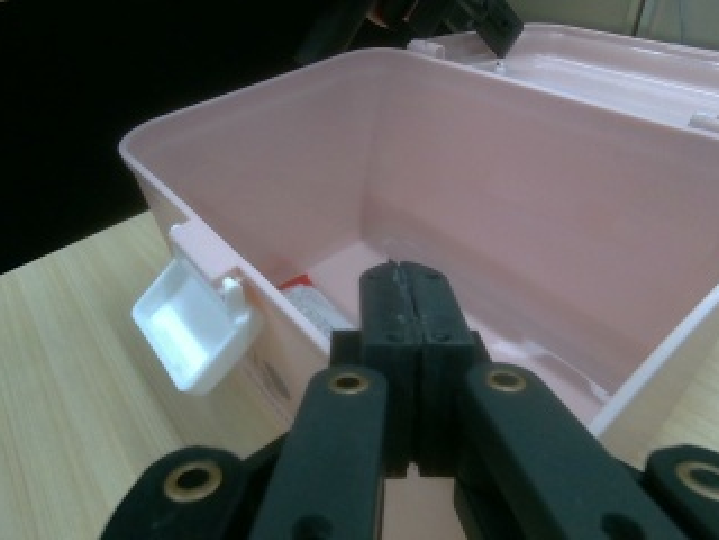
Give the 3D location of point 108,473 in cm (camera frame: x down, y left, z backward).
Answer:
(9.7, 11.9, -22.9)

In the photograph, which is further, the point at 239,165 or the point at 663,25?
the point at 663,25

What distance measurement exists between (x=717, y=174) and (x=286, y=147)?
7.88 inches

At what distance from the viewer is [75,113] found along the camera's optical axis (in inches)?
19.69

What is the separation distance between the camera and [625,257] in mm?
219

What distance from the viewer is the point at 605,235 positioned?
222 millimetres

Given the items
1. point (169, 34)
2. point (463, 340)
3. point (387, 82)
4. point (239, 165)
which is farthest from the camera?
point (169, 34)

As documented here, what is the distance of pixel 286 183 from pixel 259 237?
0.117 feet

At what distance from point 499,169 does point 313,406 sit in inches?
8.53

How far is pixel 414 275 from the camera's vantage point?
0.110 metres

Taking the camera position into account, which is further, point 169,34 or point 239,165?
point 169,34

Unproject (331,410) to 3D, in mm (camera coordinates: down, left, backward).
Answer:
(19, 4, -65)

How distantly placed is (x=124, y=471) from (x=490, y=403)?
0.730ft

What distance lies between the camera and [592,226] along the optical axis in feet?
0.742

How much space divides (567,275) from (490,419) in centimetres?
20.9

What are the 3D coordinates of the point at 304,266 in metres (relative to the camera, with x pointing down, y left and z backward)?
(-0.002, 0.037, -0.325)

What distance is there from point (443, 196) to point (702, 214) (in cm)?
13.9

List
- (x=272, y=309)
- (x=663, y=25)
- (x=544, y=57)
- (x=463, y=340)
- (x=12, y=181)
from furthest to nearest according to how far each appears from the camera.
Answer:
(x=663, y=25)
(x=12, y=181)
(x=544, y=57)
(x=272, y=309)
(x=463, y=340)

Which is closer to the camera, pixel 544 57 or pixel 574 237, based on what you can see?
pixel 574 237

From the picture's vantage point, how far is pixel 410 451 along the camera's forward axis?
8.0 cm

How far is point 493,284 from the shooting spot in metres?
0.295

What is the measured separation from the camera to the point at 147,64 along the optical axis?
0.536 meters

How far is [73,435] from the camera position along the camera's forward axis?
247 mm
